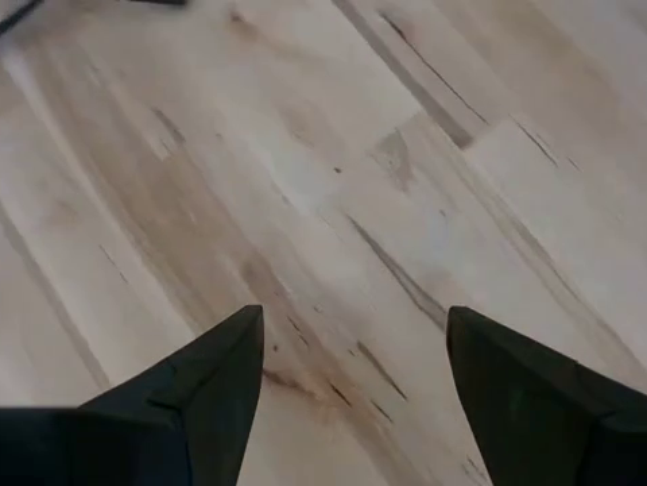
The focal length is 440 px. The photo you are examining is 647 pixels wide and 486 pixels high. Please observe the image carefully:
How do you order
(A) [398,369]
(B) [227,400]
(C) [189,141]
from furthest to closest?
(C) [189,141] → (A) [398,369] → (B) [227,400]

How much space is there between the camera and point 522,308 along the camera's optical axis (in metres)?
0.22

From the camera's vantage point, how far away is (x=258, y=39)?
0.822 ft

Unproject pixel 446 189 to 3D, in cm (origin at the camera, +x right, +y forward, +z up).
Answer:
(6.5, 23.1, 2.8)

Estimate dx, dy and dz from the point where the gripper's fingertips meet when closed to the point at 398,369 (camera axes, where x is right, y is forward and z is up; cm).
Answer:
(2.9, 10.8, -4.4)

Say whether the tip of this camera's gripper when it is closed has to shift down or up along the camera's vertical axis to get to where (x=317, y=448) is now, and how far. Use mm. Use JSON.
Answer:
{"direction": "down", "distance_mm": 82}

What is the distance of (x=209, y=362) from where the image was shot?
7.1 centimetres

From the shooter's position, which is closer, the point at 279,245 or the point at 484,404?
the point at 484,404

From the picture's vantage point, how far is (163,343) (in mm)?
224

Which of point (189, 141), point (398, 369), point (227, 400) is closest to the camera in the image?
point (227, 400)

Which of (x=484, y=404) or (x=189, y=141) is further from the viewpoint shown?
(x=189, y=141)

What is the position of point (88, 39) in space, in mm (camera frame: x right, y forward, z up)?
(-141, 256, 121)

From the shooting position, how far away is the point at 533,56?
0.24m

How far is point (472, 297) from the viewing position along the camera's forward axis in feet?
0.72

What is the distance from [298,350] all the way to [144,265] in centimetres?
9.4

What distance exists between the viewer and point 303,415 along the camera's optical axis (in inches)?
8.46

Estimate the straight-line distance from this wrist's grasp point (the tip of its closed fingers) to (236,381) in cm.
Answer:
3.9

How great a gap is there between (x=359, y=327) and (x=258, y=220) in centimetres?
7.7

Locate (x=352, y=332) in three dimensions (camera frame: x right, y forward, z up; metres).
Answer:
(0.015, 0.221, -0.046)

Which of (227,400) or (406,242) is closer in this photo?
(227,400)

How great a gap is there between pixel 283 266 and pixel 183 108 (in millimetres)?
108

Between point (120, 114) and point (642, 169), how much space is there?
0.29 meters

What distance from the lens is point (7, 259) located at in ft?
0.77

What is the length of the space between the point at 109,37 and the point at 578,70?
0.882ft

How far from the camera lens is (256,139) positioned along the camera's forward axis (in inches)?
9.46

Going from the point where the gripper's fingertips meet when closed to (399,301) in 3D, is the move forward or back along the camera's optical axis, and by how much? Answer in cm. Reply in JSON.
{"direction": "forward", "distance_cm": 11.3}

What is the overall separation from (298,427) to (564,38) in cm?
25.3
